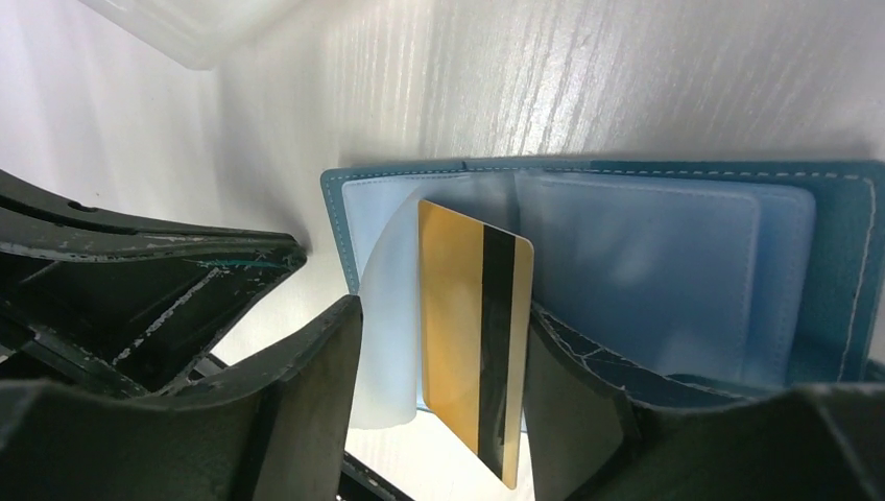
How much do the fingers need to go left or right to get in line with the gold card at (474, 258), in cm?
1.1 centimetres right
